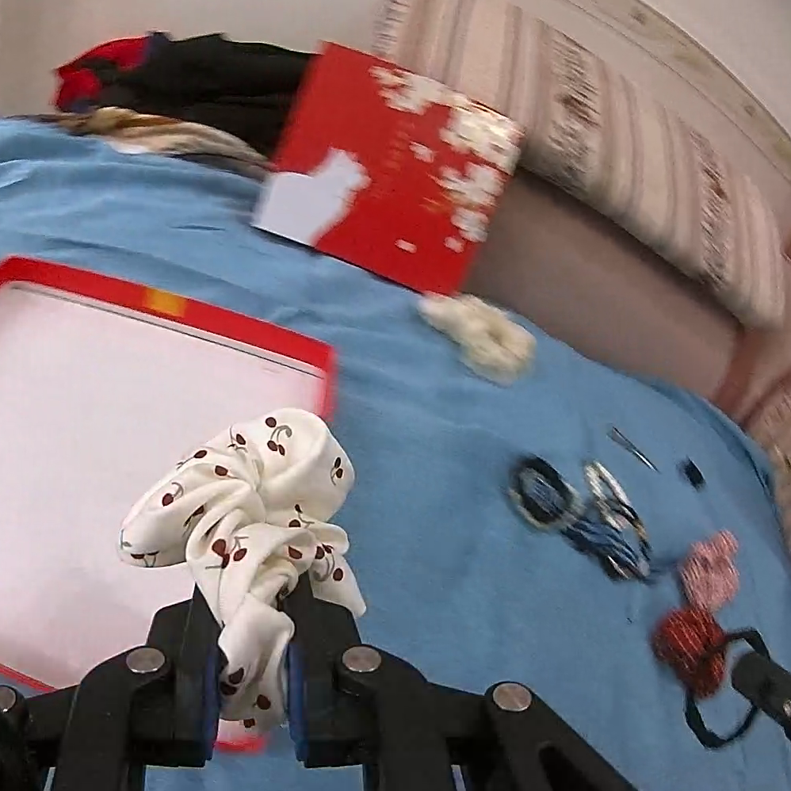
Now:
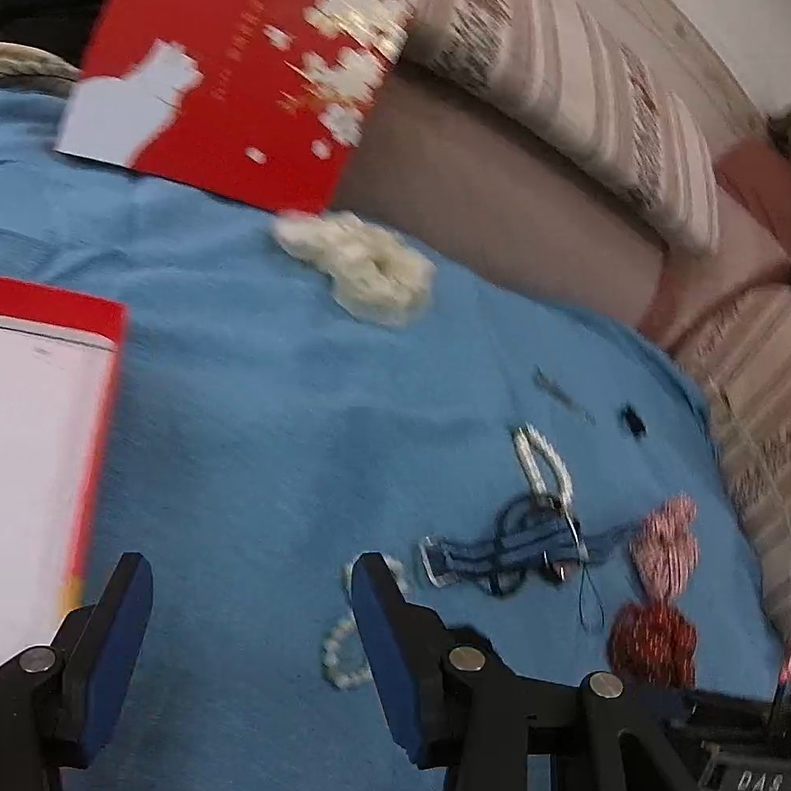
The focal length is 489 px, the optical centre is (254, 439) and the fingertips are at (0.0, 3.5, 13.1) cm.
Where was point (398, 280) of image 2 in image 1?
[508, 349]
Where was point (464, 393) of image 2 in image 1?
[552, 434]
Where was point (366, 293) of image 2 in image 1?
[484, 357]
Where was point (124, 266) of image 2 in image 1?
[313, 321]
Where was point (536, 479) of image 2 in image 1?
[600, 499]
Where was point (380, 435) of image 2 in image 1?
[492, 452]
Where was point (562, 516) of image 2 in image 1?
[619, 529]
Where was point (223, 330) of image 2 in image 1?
[386, 373]
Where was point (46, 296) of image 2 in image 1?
[280, 334]
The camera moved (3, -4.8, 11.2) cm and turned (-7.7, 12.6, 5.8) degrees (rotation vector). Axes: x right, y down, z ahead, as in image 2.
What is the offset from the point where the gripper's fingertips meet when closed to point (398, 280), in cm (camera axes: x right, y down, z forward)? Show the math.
In image 1: (508, 349)
Lens distortion: too large to triangulate
Depth by eye ≈ 32.6 cm
Right of the camera ≈ 10.2 cm
Down from the camera ≈ -11.3 cm
From the fingertips = (right, down, depth) − fingertips = (10.2, -11.3, 32.6) − (0.0, 3.5, 13.1) = (10.2, -14.8, 19.5) cm
If I closed now, would that point be between the fingertips? no
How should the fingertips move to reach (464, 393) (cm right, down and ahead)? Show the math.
In image 1: (552, 434)
Lens distortion: too large to triangulate
Depth by eye ≈ 30.8 cm
Right of the camera ≈ 14.2 cm
Down from the camera ≈ -3.1 cm
From the fingertips = (right, down, depth) − fingertips = (14.2, -3.1, 30.8) − (0.0, 3.5, 13.1) = (14.2, -6.6, 17.7) cm
If I closed now, would that point be between the fingertips? no
